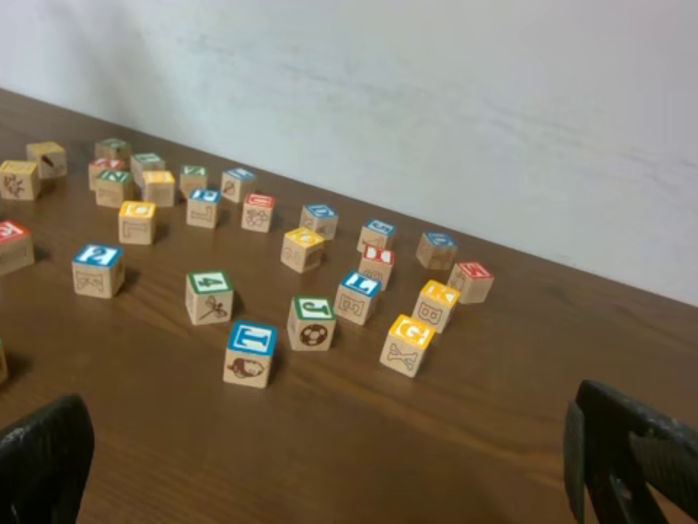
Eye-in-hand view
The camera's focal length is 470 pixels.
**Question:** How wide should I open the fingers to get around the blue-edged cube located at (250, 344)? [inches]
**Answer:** 1 inch

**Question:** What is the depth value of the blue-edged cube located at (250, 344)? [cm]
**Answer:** 32 centimetres

